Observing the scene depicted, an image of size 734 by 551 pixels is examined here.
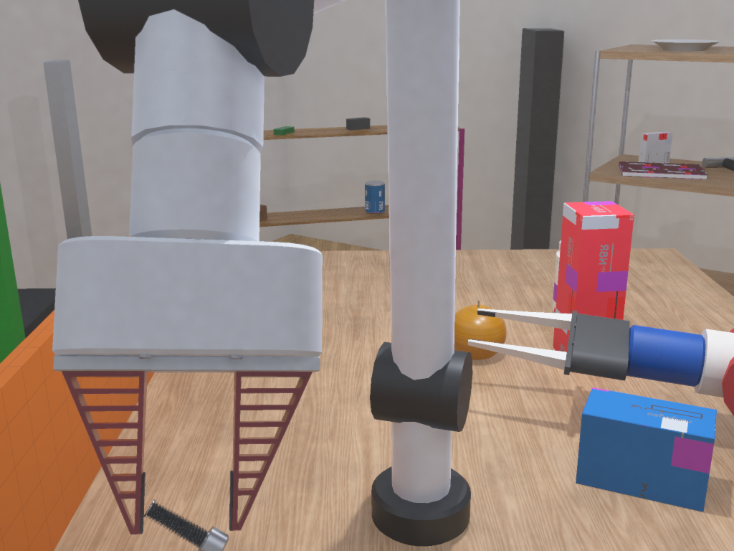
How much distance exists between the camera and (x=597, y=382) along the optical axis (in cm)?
102.1

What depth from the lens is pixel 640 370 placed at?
86.7 centimetres

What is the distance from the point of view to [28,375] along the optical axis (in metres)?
0.667

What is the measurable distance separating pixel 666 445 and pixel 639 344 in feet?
0.448

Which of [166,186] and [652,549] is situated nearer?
[166,186]

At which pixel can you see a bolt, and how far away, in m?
(188, 529), 0.311 m

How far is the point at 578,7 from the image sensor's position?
3583 mm

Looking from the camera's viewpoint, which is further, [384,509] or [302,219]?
[302,219]

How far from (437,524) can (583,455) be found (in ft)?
0.598

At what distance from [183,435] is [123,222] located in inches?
118.32

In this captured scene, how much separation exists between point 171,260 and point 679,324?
1052 mm

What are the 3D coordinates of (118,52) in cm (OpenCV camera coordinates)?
(-10.6, -9.5, 34.0)

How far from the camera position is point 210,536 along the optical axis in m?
0.310

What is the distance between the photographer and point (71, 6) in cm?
329.7

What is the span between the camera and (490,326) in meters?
1.052

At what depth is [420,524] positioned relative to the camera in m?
0.707

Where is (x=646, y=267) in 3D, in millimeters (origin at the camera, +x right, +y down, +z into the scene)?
(509, -14, 1450)

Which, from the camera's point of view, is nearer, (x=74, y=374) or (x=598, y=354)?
(x=74, y=374)
